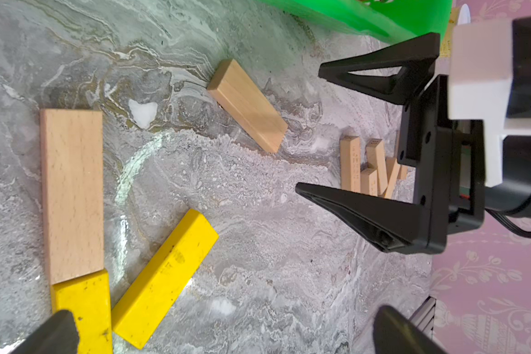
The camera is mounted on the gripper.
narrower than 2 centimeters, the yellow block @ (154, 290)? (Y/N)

N

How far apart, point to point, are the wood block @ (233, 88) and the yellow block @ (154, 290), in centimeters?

15.0

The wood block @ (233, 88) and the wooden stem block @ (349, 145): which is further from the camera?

wooden stem block

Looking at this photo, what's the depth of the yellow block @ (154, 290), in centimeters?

21.1

